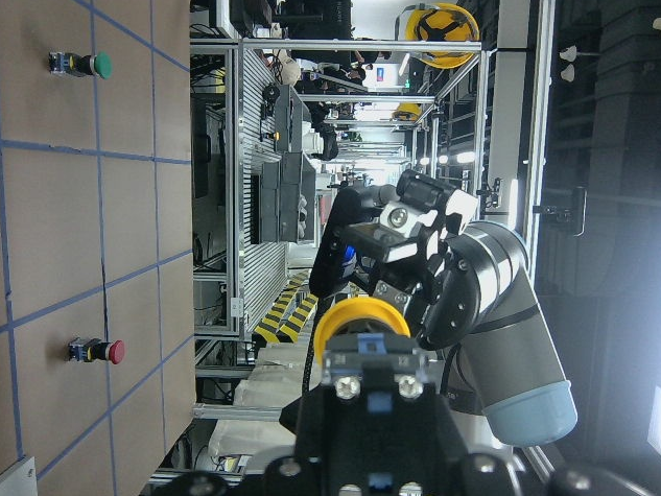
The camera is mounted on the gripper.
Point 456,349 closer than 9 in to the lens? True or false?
false

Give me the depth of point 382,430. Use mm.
Somewhere near 125 mm.

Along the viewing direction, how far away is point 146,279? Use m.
Approximately 1.059 m.

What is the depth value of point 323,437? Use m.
Approximately 0.124 m.

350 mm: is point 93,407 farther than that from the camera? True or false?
true

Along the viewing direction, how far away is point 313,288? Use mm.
I'd estimate 357 mm.

